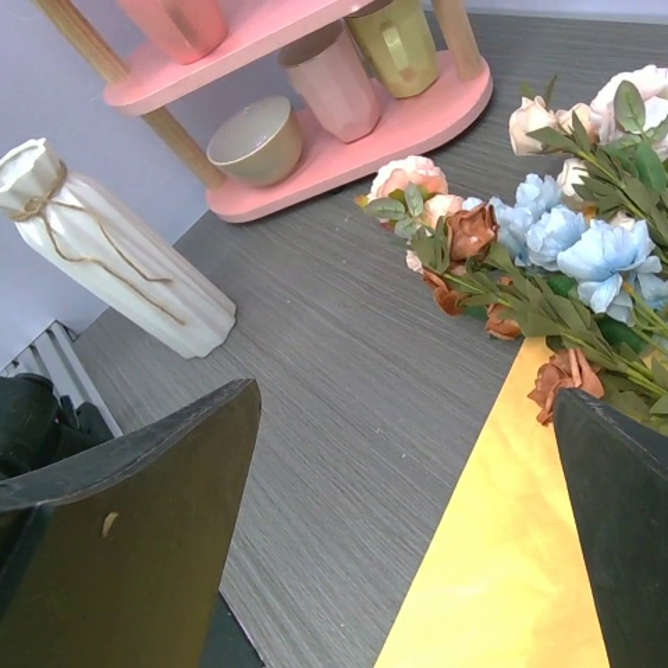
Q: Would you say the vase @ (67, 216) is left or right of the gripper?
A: left
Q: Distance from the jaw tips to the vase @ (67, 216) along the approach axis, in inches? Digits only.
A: 10.7
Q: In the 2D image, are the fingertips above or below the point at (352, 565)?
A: above
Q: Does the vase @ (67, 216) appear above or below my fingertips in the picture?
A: above
